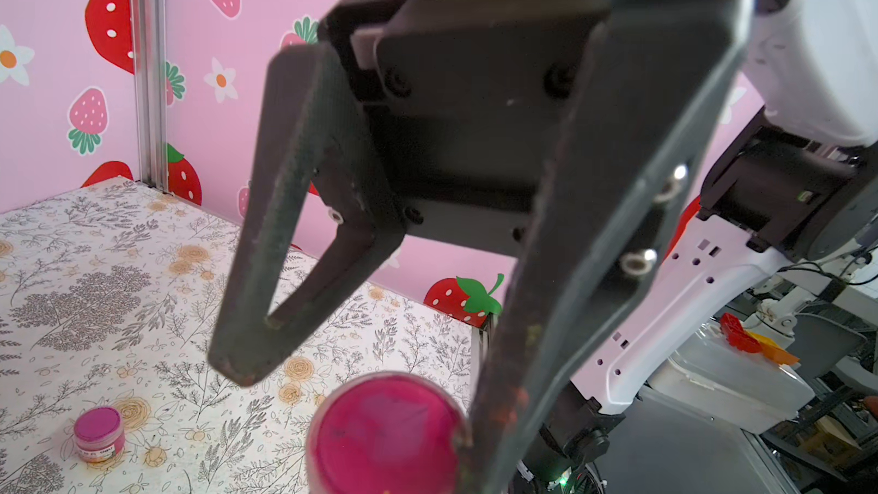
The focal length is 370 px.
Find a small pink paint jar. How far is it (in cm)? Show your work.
Pixel: (97, 427)
Endpoints: (94, 408), (103, 460)
Size in pixels = √((103 − 94)² + (460 − 408)²) = 53 px
Real size ≈ 4.3 cm
Distance = focal length × real size / size in pixels = 370 × 4.3 / 53 = 30.0 cm
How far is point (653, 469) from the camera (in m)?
0.538
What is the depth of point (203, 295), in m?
0.509
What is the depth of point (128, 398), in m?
0.369
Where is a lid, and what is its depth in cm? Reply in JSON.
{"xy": [743, 372], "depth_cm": 65.4}
